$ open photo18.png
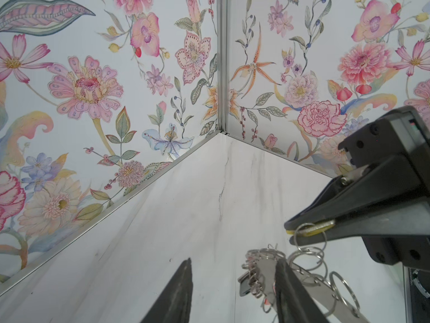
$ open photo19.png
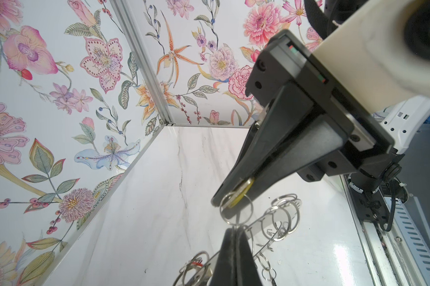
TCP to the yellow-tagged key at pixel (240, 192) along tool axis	0.9 centimeters
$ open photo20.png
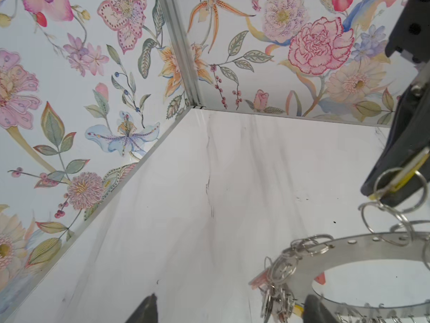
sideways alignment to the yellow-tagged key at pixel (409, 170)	7.4 centimeters right
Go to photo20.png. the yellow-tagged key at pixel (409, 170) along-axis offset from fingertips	2.5 centimeters
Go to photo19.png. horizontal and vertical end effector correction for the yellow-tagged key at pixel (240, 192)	0.4 centimeters right / 2.5 centimeters up
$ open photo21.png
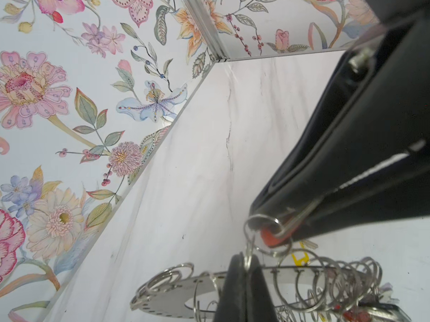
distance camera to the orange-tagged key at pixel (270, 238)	8.2 centimeters
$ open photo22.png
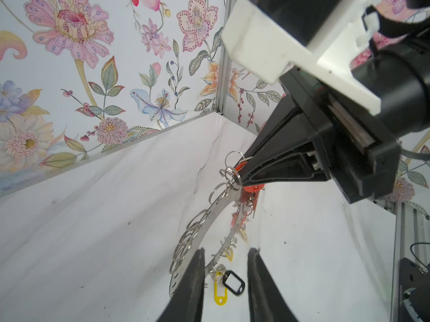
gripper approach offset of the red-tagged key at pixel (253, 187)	9.0 centimeters
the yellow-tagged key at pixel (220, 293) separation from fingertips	28.2 centimeters
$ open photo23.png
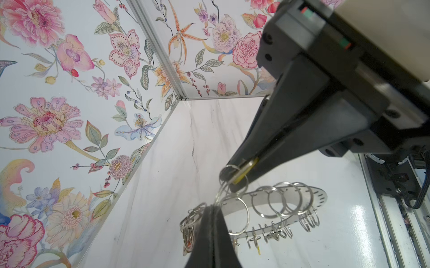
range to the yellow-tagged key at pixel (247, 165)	8.8 centimeters
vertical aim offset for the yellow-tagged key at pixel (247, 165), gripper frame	3.1 centimeters up
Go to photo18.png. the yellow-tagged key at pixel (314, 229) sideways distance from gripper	5.0 centimeters right
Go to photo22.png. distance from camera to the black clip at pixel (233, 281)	33.3 centimeters
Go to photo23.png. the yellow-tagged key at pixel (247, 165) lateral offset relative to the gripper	2.2 centimeters right
